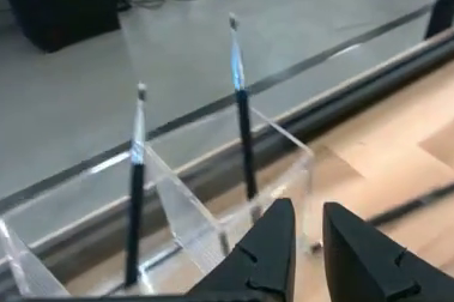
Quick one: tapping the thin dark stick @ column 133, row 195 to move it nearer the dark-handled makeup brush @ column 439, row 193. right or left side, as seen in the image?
left
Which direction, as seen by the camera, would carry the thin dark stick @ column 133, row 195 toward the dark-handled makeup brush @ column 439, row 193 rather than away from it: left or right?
right
